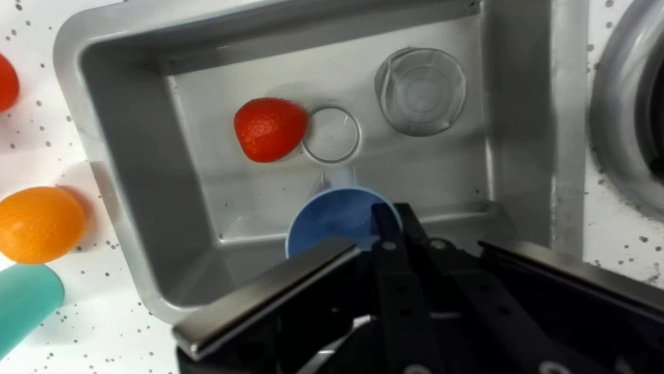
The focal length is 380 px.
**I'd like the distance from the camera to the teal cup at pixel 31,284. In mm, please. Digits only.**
228

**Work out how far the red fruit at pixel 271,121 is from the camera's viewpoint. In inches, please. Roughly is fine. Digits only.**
9

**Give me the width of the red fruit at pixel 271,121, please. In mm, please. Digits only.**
44

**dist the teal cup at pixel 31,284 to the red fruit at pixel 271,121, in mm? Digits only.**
173

